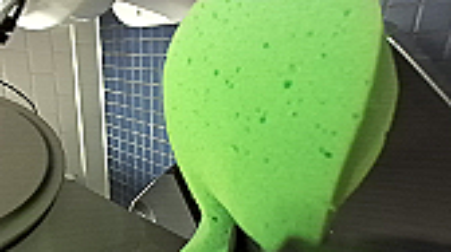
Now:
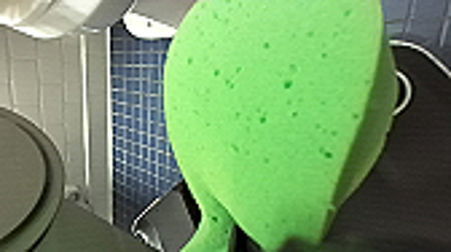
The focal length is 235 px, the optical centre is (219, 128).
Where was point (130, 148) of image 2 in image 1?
[125, 137]
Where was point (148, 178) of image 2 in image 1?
[143, 164]
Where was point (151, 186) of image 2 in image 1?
[146, 172]
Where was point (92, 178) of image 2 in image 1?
[88, 164]
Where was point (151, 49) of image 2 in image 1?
[142, 38]
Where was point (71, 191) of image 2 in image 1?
[69, 179]
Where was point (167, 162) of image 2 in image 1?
[162, 148]
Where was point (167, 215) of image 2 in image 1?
[162, 197]
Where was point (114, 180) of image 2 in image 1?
[108, 167]
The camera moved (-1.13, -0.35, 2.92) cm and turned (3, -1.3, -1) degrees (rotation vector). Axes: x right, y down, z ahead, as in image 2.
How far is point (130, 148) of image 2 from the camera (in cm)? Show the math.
In image 1: (125, 137)
Lens distortion: small
With the camera's turn undone = (125, 137) rotated by (-3, 1.3, 1) degrees = (131, 148)
Shift in x = 131 - 130 = 1 px, too small to triangulate
Depth ~ 103.7 cm
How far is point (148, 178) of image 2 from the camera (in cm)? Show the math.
In image 1: (143, 164)
Lens distortion: small
With the camera's turn undone = (143, 164) rotated by (-3, 1.3, 1) degrees = (147, 175)
Shift in y = 175 - 178 = -3 px, too small to triangulate
Depth ~ 98.2 cm
